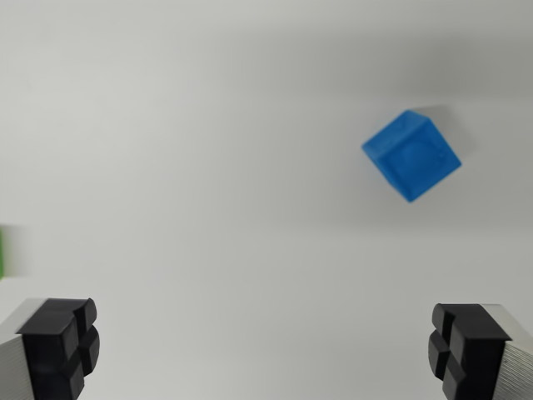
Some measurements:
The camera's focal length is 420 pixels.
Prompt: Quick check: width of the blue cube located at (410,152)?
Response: approx. 5.6 cm

